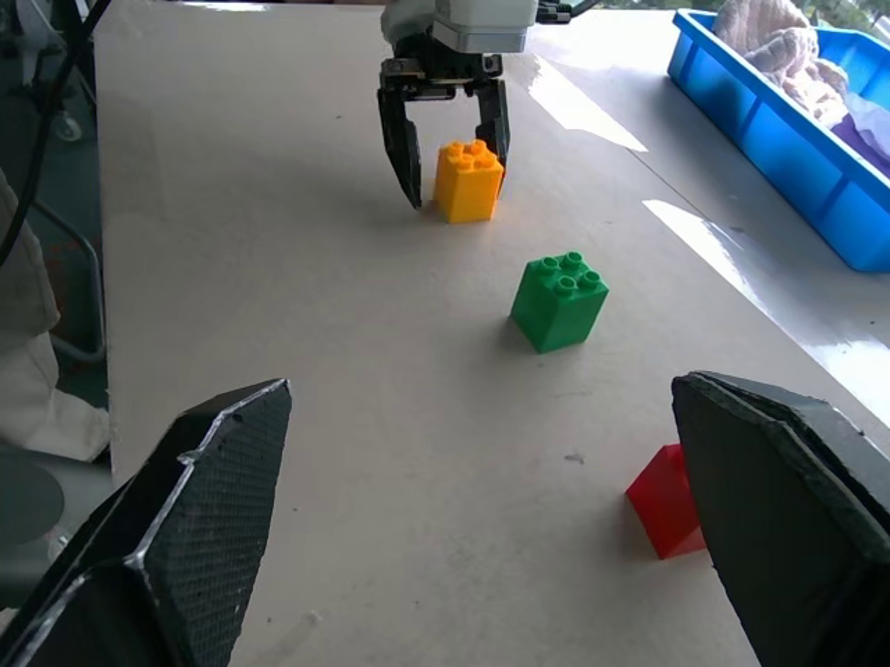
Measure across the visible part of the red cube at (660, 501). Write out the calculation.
Physical size ≈ 3.6 cm
Endpoints: (651, 460), (674, 556)
Apparent size = sqrt((674 - 651)^2 + (556 - 460)^2) = 99 px
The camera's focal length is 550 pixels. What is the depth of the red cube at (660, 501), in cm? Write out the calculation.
Depth = focal length * physical size / apparent size = 550 * 3.6 / 99 = 20.0 cm
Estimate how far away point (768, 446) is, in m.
0.070
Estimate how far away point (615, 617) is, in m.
0.190
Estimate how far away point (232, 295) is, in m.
0.275
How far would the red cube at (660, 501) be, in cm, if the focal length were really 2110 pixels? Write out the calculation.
Depth = focal length * physical size / apparent size = 2110 * 3.6 / 99 = 76.7 cm
